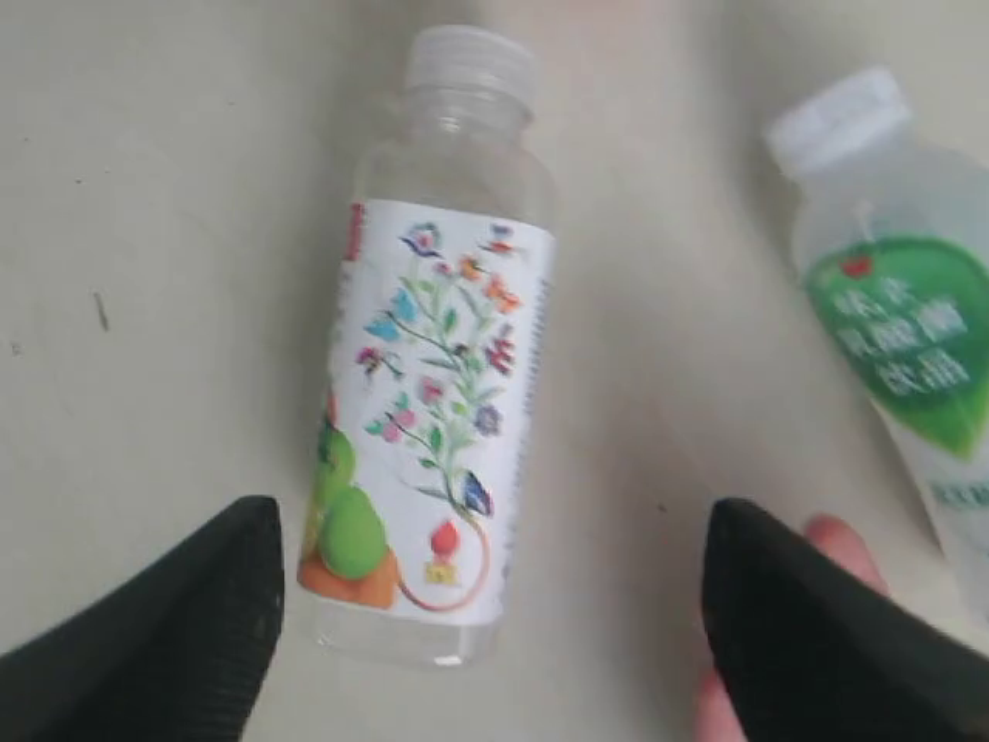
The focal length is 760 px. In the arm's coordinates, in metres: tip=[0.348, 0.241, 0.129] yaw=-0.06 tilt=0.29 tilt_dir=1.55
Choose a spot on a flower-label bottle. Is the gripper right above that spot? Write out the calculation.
Flower-label bottle: pixel (431, 418)
Spot straight below the gripper: (488, 438)
Gap right in the picture ≈ -0.015 m
Gap up in the picture ≈ 0.005 m
Picture right, in the arm's axes = (cos(yaw), sin(yaw)) = (cos(-0.06), sin(-0.06)) = (0.998, -0.060)
Picture up, in the arm's axes = (-sin(yaw), cos(yaw)) = (0.060, 0.998)
Move = gap right · picture right + gap up · picture up = -0.015 · (0.998, -0.060) + 0.005 · (0.060, 0.998) = (-0.015, 0.006) m
New position = tip + move = (0.348, 0.241) + (-0.015, 0.006) = (0.333, 0.247) m
Length of the move = √((-0.015)² + 0.006²) = 0.016 m
Lined up (within 0.02 m)? 0.016 < 0.02, so yes
